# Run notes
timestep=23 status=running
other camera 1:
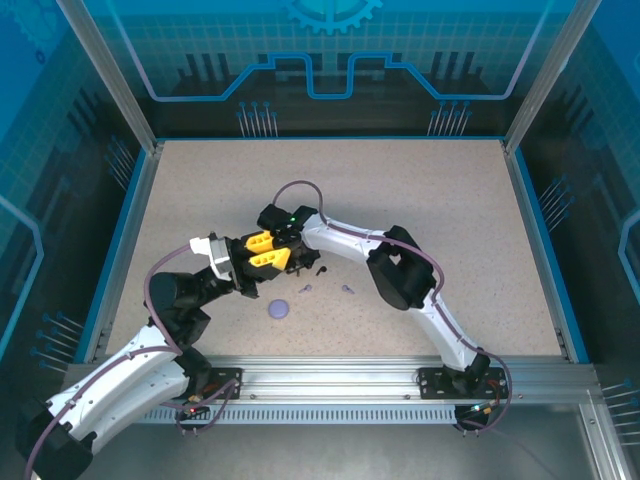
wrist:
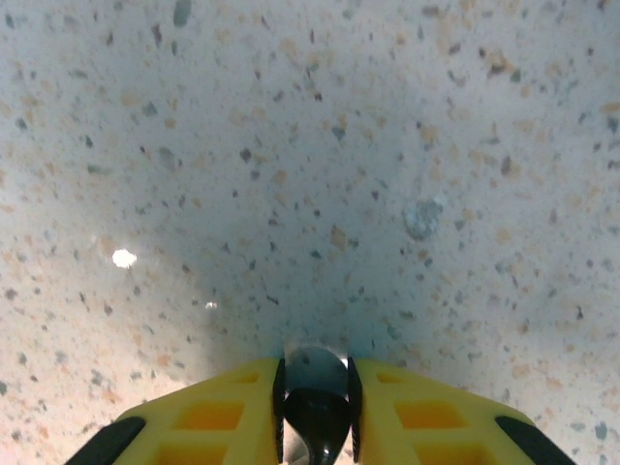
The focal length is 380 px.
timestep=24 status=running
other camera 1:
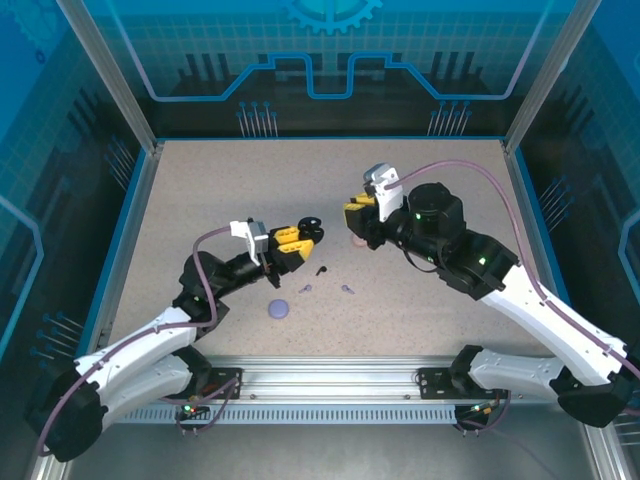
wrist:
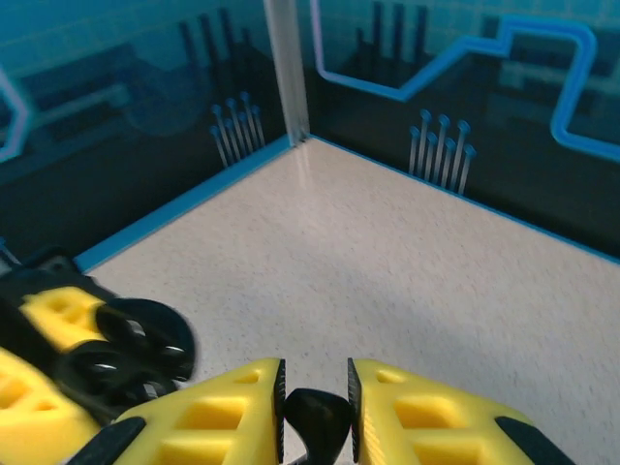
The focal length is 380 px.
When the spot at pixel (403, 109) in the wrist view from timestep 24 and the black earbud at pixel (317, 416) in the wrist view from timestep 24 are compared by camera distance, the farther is the spot at pixel (403, 109) in the wrist view from timestep 24.
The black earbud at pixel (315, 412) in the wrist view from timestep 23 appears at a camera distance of 9 centimetres.
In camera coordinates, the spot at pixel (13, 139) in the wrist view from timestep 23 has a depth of 8 centimetres.
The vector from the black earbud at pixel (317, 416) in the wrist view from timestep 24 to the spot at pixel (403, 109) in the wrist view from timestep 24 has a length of 70 centimetres.
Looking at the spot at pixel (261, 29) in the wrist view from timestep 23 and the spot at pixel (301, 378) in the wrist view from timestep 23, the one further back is the spot at pixel (301, 378) in the wrist view from timestep 23.
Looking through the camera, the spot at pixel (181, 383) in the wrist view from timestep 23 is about 10 centimetres away.
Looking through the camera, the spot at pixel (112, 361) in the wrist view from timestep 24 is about 14 centimetres away.
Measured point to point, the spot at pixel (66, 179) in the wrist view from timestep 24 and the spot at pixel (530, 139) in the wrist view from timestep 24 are 76 centimetres apart.
